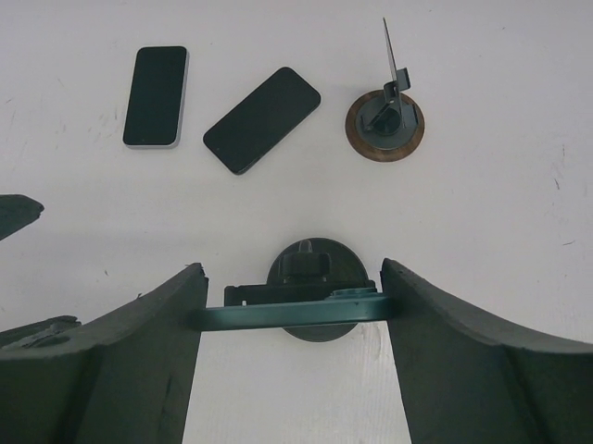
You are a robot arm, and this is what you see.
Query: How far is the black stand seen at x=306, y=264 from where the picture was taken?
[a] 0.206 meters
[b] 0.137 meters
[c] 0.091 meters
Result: a
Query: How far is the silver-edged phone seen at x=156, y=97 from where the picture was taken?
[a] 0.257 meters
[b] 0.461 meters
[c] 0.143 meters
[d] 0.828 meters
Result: b
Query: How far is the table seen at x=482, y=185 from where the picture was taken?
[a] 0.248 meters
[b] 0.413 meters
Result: b
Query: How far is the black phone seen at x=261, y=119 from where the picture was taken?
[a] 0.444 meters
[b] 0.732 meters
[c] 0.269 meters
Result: a
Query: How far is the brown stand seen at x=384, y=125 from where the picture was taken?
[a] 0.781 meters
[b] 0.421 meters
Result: b
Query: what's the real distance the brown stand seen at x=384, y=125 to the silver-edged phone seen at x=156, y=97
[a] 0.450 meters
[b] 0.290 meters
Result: b
